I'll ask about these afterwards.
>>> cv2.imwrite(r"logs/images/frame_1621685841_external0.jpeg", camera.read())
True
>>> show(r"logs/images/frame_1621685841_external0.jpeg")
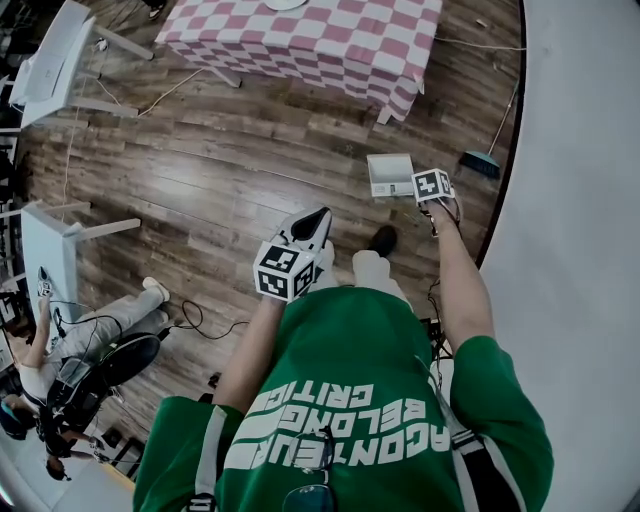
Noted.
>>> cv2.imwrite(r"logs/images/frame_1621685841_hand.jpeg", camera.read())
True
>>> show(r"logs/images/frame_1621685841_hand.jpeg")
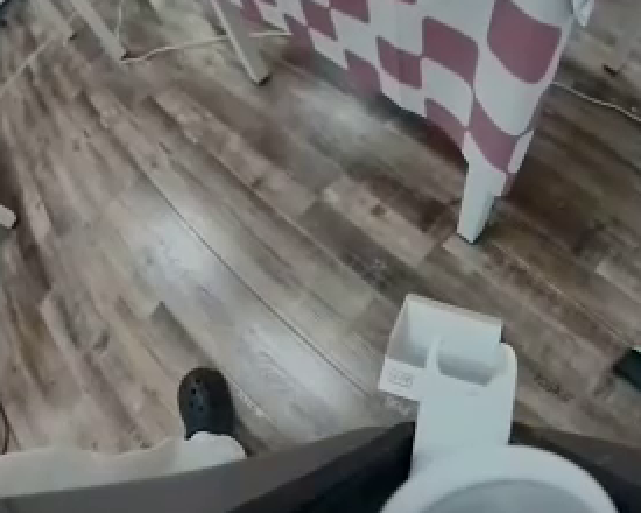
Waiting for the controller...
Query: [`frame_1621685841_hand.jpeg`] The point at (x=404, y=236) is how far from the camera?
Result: I'd estimate 34.7 inches.
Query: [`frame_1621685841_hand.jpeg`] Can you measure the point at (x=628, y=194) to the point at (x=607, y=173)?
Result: I'd say 3.5 inches.
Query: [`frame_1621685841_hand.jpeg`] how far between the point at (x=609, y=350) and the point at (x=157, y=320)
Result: Around 46.9 inches.
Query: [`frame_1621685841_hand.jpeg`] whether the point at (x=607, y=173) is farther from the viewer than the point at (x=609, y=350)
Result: yes
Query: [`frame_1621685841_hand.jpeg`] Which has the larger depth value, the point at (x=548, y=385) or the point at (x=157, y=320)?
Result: The point at (x=157, y=320) is deeper.
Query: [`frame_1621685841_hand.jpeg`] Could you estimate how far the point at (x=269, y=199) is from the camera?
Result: About 40.8 inches.
